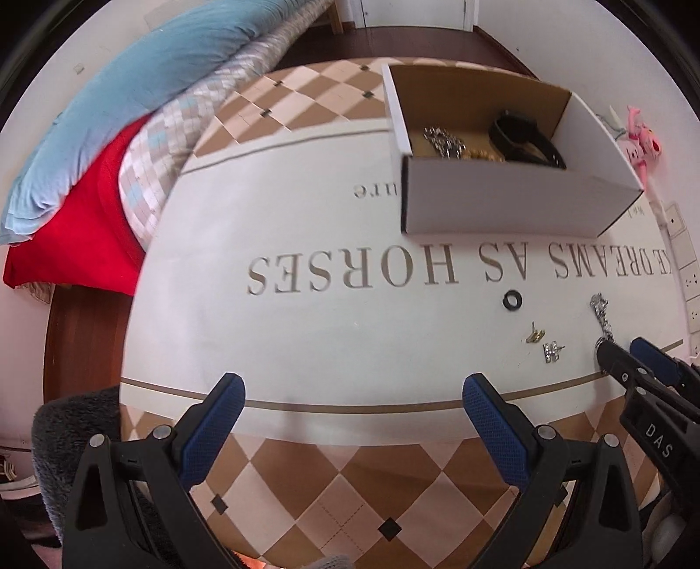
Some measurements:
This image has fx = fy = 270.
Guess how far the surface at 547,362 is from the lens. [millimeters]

The estimated depth of the surface at 547,362 from the camera is 135 millimeters.

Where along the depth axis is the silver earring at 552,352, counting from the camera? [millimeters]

The distance from the camera to the silver earring at 552,352 comes out to 137 millimeters.

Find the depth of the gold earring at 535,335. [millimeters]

Relative to the camera, the gold earring at 535,335 sits at a depth of 142 millimeters.

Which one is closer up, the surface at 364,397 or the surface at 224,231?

Between the surface at 364,397 and the surface at 224,231, the one that comes first in depth is the surface at 364,397.

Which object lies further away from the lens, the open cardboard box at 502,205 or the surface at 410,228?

Of the open cardboard box at 502,205 and the surface at 410,228, the camera is farther from the surface at 410,228.

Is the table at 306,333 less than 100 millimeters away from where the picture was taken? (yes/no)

No.

